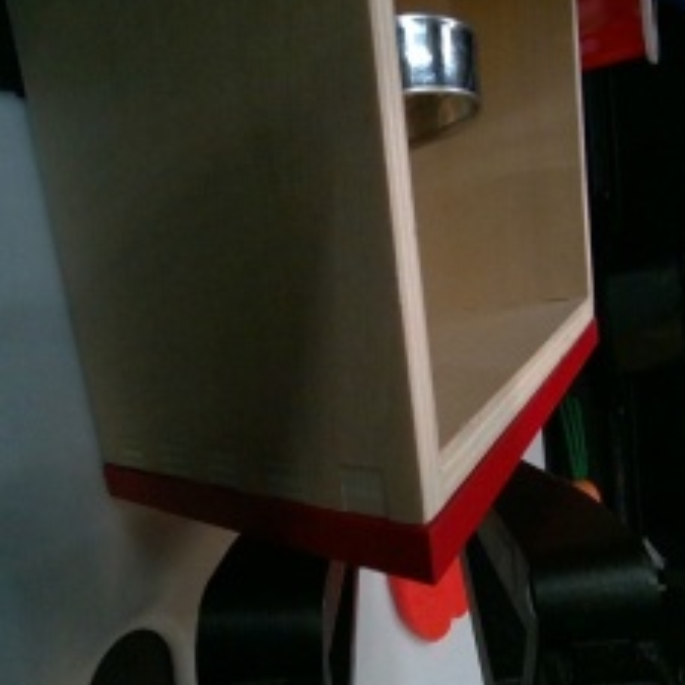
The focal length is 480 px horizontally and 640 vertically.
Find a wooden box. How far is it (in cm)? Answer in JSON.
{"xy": [296, 324], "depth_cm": 6.9}
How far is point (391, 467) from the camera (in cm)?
6.5
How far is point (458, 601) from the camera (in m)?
0.219
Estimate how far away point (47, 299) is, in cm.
9.8
